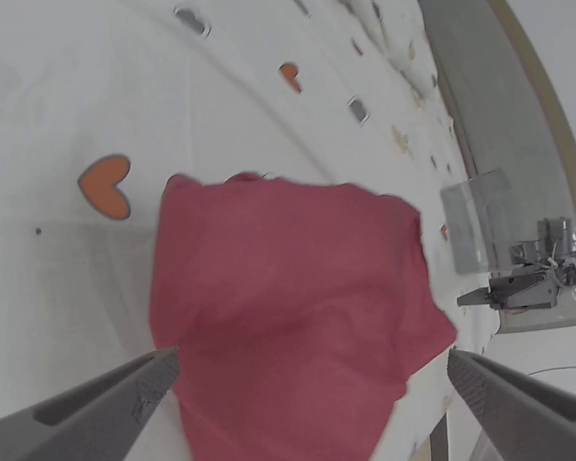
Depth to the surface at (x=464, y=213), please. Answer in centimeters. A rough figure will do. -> 60 centimeters.
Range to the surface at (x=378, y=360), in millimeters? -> Approximately 206 millimeters.
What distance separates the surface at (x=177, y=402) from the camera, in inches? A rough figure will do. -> Roughly 7 inches from the viewpoint.
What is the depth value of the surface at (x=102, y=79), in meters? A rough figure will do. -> Its depth is about 0.17 meters.
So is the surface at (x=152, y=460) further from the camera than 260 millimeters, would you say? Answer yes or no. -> no
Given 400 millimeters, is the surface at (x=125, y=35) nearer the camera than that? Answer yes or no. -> yes
